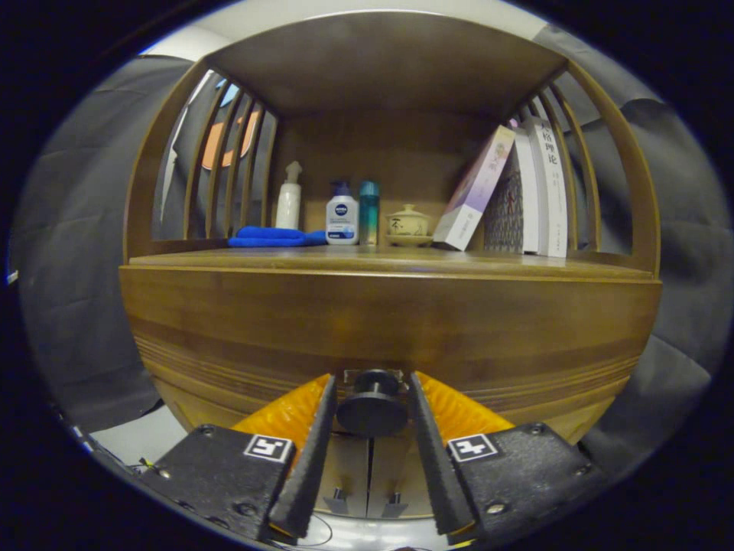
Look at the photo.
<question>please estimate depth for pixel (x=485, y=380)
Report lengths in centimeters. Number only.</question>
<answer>13.5</answer>
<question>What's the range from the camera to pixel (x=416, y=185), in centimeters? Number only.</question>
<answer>45.3</answer>
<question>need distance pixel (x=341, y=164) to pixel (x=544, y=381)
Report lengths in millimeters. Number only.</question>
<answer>523</answer>
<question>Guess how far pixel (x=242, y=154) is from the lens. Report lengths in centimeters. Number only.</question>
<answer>37.4</answer>
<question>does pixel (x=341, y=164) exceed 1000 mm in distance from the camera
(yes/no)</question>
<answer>No.</answer>
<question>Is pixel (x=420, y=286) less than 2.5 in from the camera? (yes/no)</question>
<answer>No.</answer>
